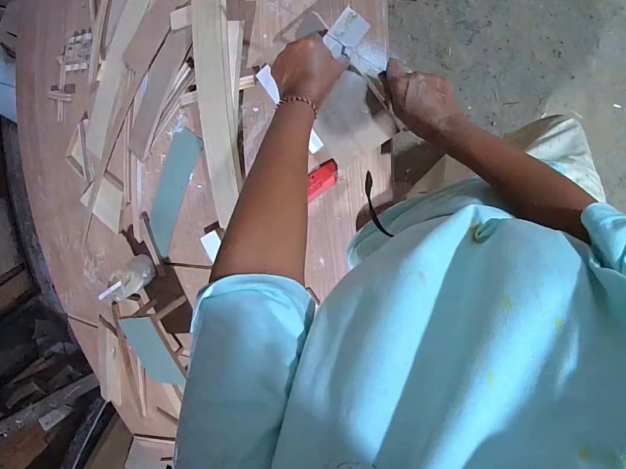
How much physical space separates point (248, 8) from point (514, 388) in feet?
1.923

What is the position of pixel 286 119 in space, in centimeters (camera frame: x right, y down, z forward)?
(-2.8, -11.1, 33.8)

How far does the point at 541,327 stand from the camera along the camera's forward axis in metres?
0.166

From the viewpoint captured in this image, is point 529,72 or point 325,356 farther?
point 529,72

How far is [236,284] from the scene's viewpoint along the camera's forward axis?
230mm

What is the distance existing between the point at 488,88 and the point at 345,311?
1093 mm

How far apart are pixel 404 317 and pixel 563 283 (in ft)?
0.329

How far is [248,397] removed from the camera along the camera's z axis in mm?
177

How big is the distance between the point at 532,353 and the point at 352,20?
0.365 metres

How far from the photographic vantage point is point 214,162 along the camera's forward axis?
559mm

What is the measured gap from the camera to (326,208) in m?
0.553

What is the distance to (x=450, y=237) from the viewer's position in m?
0.251

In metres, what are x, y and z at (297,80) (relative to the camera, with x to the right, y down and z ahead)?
(-0.023, -0.167, 0.368)

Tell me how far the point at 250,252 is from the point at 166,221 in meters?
0.514

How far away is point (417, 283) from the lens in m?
0.215

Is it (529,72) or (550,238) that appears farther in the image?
(529,72)

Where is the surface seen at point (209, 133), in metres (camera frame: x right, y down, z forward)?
(-0.165, -0.156, 0.531)

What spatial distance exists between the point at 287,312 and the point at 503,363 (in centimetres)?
13.5

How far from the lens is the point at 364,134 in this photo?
453 millimetres

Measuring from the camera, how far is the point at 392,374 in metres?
0.179
